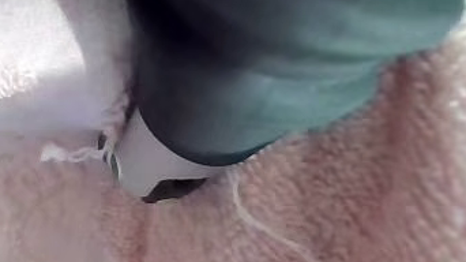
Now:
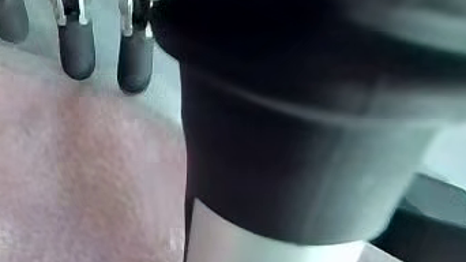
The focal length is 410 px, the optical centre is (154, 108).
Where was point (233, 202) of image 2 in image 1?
on the gripper
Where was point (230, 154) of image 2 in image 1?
on the gripper
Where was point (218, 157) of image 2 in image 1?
on the gripper
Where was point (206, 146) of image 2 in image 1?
on the gripper
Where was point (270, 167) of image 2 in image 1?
on the gripper
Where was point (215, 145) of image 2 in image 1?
on the gripper
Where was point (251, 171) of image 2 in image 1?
on the gripper
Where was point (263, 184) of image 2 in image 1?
on the gripper
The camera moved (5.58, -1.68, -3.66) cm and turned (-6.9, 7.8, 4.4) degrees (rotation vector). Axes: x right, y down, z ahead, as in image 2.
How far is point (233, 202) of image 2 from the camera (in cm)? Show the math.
Same point in image 1: it moves with the camera, so can't triangulate
Estimated depth: about 6.9 cm
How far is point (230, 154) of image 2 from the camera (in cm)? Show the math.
Same point in image 1: it moves with the camera, so can't triangulate
Estimated depth: about 6.3 cm
